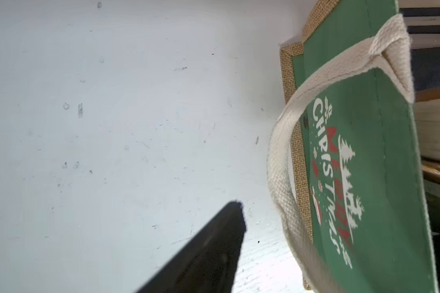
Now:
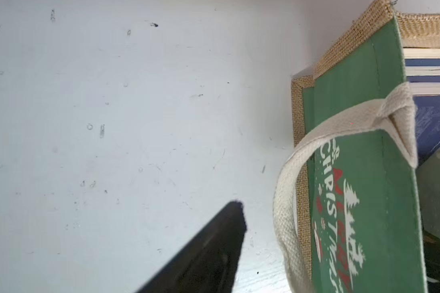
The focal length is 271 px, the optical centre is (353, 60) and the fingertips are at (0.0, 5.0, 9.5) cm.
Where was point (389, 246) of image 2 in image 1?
[387, 191]
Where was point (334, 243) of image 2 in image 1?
[332, 202]
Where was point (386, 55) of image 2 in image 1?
out of view
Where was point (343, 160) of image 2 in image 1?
[337, 116]
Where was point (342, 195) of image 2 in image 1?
[337, 152]
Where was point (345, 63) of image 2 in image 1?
[334, 14]
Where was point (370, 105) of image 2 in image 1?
[361, 45]
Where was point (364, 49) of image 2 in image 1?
out of view
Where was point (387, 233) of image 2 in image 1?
[385, 178]
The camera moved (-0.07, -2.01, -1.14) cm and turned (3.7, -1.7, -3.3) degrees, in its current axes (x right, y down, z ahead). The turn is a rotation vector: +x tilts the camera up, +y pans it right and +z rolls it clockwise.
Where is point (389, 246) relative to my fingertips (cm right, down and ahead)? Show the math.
Match in image 1: (387, 191)
Lens distortion: small, but non-square pixels can throw off triangulation
Estimated depth: about 13.5 cm
Right of the camera: about 1.8 cm
Down from the camera: about 8.7 cm
Offset = (right, down, depth) - fingertips = (1.8, 8.7, 13.5) - (0.0, 5.0, 9.5) = (1.8, 3.7, 4.0) cm
If I closed now, would that point be between the fingertips? no
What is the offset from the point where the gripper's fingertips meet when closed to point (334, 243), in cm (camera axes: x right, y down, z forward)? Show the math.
Match in image 1: (332, 202)
Lens distortion: small, but non-square pixels can throw off triangulation
Estimated depth: about 20.1 cm
Right of the camera: about -1.5 cm
Down from the camera: about 12.7 cm
Offset = (right, down, depth) - fingertips = (-1.5, 12.7, 20.1) - (0.0, 5.0, 9.5) = (-1.5, 7.7, 10.6) cm
If I closed now, would that point be between the fingertips? no
